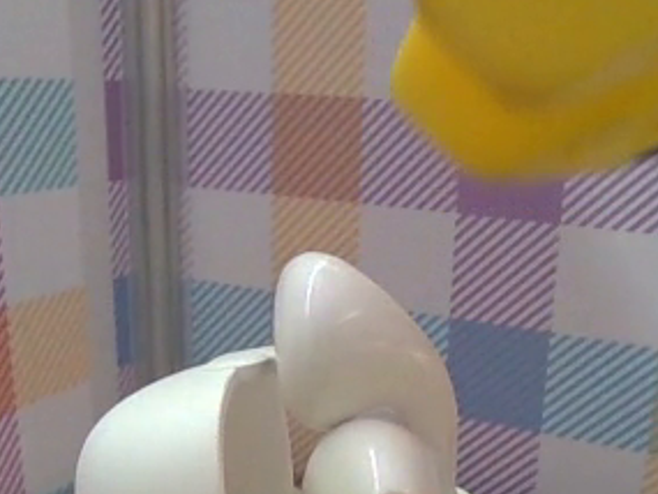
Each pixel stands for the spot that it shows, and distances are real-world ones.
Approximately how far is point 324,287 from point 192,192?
2.652 ft

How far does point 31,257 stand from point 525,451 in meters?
0.443

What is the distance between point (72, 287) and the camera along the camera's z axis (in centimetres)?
81.2

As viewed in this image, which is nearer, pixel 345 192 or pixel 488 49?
pixel 488 49

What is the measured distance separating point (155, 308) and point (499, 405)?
1.114 ft

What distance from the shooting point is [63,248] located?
801 mm

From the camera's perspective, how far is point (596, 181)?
693 millimetres

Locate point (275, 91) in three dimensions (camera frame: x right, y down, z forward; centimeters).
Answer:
(-4.4, -13.3, 81.8)

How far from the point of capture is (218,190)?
86.1 cm

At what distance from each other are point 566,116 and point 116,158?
2.625 ft

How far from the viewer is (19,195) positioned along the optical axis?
75.3 centimetres

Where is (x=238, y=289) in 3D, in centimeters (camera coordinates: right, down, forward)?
(-8.3, 4.2, 86.6)

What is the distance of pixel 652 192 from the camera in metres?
0.674

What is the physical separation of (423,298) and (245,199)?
0.193 m

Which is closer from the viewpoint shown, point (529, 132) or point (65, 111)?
point (529, 132)

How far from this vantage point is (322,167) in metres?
0.807

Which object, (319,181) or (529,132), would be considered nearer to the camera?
(529,132)

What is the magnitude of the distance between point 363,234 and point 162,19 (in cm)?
26.0

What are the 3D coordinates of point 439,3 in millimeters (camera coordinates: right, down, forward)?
(9, -18, 71)

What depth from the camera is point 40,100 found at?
76.7cm

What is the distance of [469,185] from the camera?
2.437ft
